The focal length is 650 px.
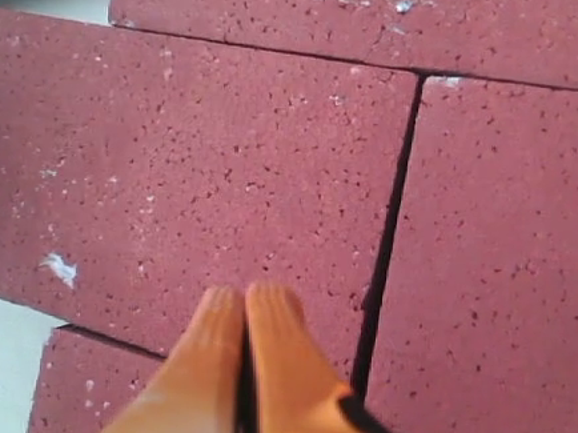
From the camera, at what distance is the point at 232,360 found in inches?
3.59

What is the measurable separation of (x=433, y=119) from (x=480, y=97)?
0.052 feet

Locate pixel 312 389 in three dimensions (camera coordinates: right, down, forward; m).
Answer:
(0.003, 0.022, 0.085)

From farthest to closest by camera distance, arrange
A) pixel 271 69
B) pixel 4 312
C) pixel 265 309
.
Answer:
pixel 4 312
pixel 271 69
pixel 265 309

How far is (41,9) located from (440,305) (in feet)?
0.783

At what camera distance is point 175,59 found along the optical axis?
0.246 m

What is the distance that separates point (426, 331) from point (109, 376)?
0.393ft

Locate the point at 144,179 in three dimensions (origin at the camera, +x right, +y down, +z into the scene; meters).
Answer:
(-0.056, -0.014, 0.250)

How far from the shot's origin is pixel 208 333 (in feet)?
0.318

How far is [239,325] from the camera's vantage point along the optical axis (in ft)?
0.331

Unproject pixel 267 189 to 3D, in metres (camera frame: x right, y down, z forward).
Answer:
(-0.008, -0.010, 0.235)

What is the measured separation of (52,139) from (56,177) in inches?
0.63

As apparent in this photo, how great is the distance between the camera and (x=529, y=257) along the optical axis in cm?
20.9

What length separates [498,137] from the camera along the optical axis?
0.211 m

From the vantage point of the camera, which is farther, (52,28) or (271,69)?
(52,28)

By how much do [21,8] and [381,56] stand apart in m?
0.201

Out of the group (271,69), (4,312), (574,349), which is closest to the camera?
(574,349)

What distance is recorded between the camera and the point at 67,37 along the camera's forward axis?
0.260 meters

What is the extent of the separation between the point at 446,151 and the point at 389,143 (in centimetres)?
1.9

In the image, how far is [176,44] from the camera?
24.5cm

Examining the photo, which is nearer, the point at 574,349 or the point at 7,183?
the point at 574,349

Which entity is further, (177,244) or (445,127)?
(177,244)

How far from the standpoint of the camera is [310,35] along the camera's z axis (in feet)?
0.755
